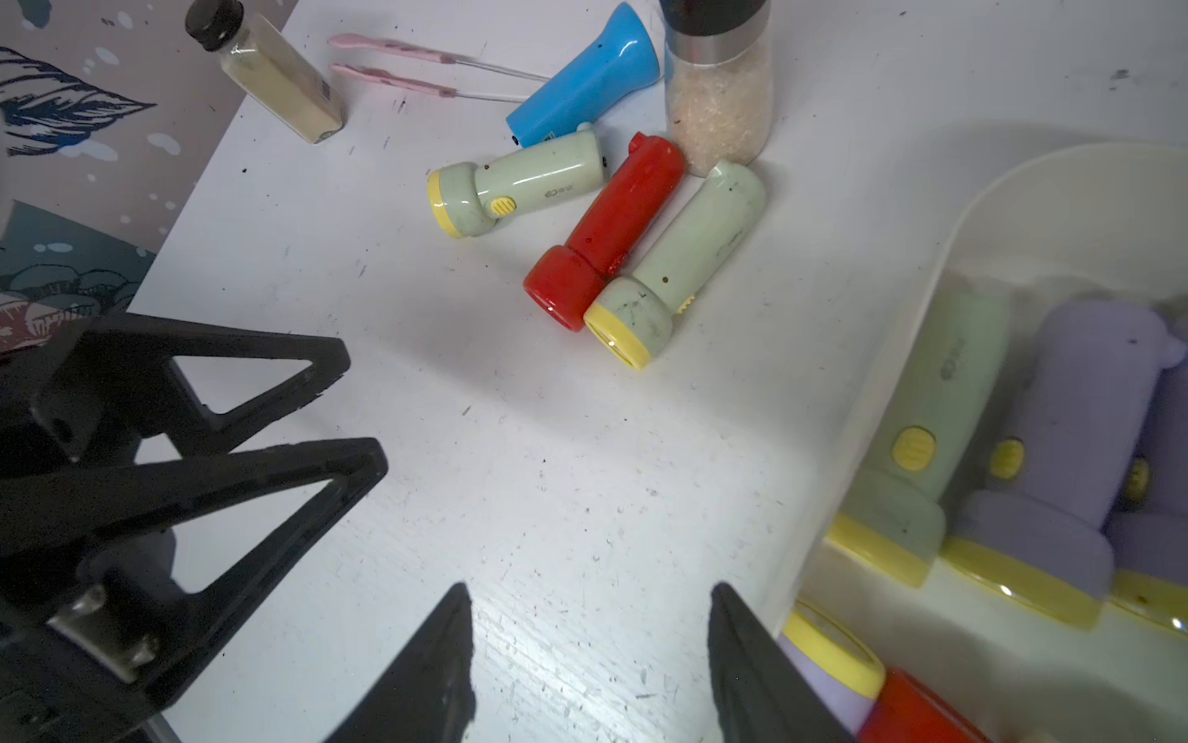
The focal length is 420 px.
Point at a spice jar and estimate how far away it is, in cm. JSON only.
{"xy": [719, 91], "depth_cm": 21.8}
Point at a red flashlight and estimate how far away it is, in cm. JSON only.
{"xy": [567, 280], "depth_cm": 24.4}
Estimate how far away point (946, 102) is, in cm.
24.2
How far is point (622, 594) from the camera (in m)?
0.233
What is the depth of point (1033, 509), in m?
0.157
